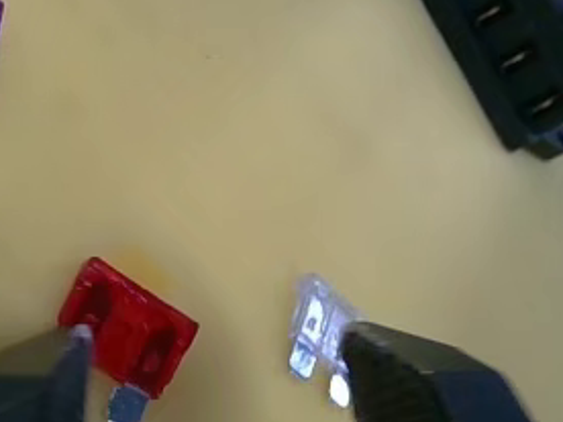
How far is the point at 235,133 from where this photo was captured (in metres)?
0.141

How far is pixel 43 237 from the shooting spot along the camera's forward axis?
0.358 ft

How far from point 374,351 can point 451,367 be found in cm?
1.3

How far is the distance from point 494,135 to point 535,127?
11 millimetres

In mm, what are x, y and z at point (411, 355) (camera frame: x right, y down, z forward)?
(13, 15, 84)

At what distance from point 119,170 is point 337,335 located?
0.050 m

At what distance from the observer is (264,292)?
0.139 metres

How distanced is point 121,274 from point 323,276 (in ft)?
0.165

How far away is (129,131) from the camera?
13.0 cm

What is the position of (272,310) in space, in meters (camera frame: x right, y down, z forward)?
(-0.002, 0.017, 0.138)

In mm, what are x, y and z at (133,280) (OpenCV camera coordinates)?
(-22, 10, 118)

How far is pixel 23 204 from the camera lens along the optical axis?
0.357ft

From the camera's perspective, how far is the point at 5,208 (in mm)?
106

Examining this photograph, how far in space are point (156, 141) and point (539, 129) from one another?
5.75 inches

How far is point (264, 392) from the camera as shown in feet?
0.418

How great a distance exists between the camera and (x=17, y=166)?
11.1cm

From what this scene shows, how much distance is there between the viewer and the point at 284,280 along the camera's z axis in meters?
0.145
